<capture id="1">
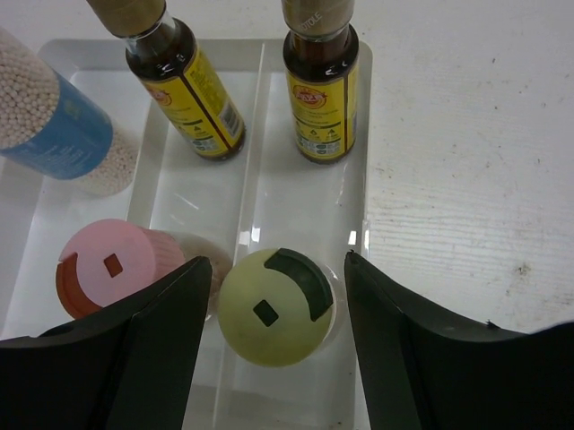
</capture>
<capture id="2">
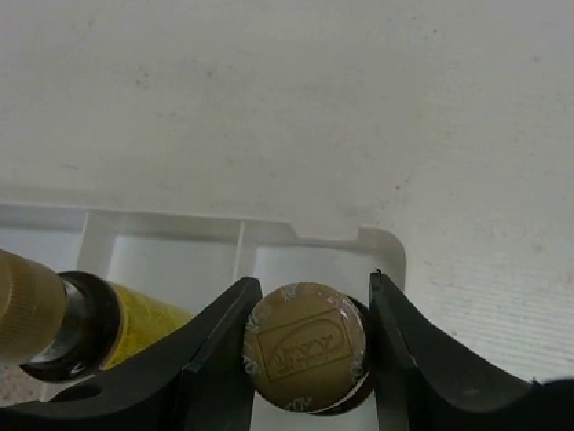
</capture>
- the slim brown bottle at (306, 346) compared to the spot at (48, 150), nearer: The slim brown bottle at (306, 346).
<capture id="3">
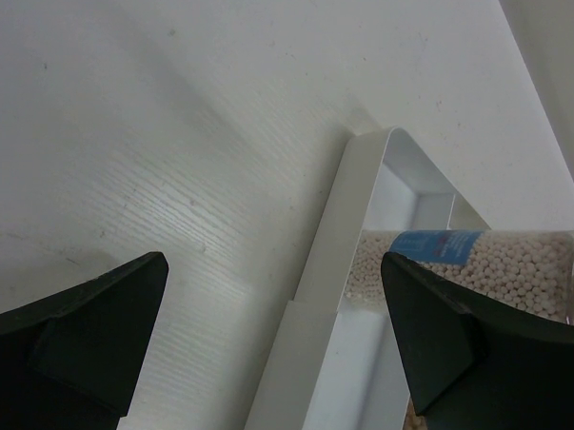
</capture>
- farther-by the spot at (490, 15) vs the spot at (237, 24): 0.223 m.
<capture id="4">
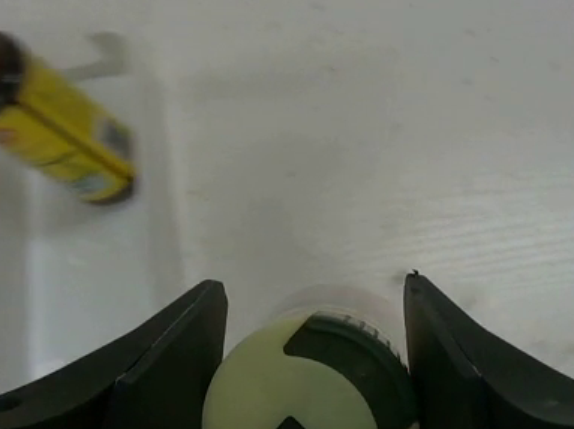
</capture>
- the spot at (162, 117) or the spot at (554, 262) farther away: The spot at (162, 117).
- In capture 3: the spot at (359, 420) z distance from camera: 0.269 m.
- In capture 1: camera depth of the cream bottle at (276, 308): 0.138 m.
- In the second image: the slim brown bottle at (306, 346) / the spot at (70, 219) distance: 0.220 m.
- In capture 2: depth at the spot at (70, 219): 0.298 m.
